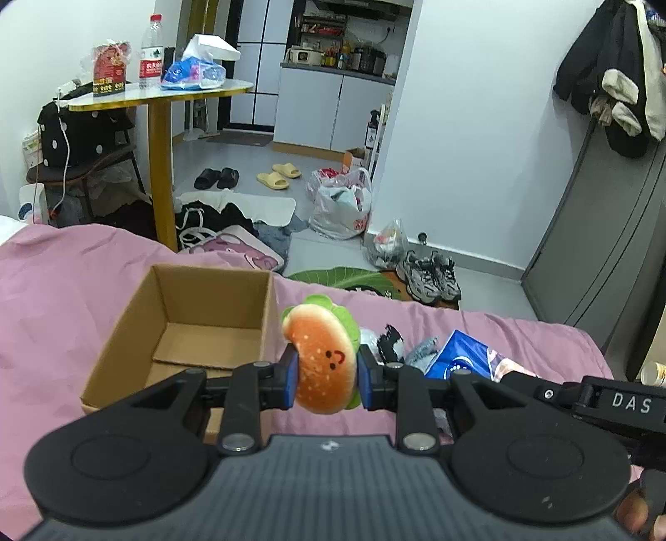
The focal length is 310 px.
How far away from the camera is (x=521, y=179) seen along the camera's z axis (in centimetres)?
114.3

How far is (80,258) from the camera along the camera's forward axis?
0.408 meters

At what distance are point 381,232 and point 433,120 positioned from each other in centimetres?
55.5

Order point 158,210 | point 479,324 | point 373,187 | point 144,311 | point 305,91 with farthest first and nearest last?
point 305,91 > point 373,187 > point 158,210 > point 479,324 > point 144,311

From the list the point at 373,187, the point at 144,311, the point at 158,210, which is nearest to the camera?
the point at 144,311

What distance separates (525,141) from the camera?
103.5cm

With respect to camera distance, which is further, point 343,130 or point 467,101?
point 343,130

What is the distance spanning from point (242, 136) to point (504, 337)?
280.2 cm

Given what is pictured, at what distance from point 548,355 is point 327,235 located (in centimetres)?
114.3

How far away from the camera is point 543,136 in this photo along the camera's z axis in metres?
0.997

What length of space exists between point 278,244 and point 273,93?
2001 millimetres

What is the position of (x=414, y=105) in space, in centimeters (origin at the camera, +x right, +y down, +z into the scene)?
(33.8, -67.4, 104.3)

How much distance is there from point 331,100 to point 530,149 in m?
1.554

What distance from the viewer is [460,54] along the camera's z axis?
875mm

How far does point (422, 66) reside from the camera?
937 mm

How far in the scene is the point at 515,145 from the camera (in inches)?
41.55

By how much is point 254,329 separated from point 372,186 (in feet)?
3.901

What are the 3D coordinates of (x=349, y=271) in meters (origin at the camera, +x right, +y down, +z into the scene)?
(0.086, -0.027, 1.268)

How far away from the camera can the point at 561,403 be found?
10.5 cm

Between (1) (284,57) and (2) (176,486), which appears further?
(1) (284,57)

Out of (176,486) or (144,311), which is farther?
(144,311)

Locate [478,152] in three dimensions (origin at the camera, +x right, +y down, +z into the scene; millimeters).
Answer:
(633, -527, 1115)

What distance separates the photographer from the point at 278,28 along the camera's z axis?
2.083 meters
